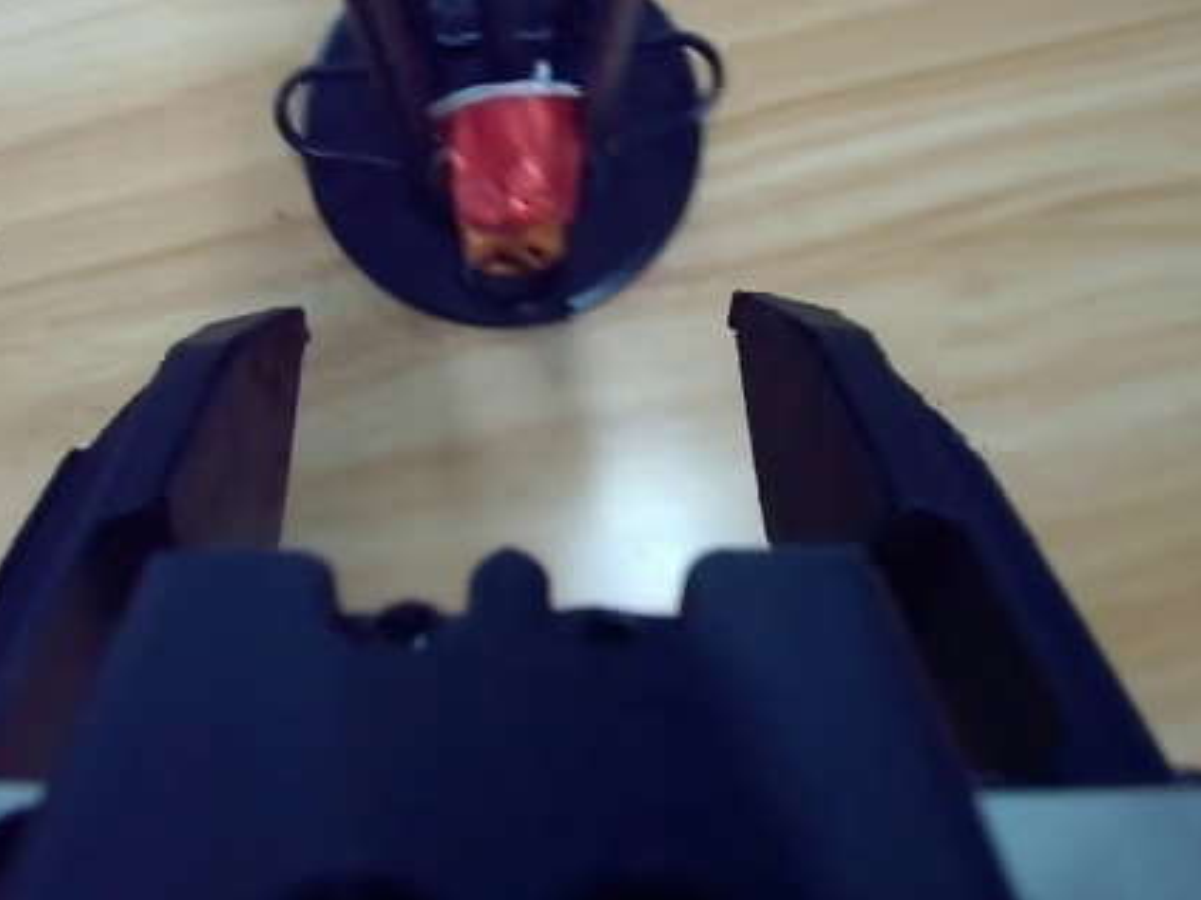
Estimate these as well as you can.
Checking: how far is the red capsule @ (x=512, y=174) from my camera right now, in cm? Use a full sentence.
The red capsule @ (x=512, y=174) lies at roughly 18.1 cm from the camera.
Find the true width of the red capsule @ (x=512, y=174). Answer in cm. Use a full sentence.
Width-wise, the red capsule @ (x=512, y=174) comes in at 3.1 cm.
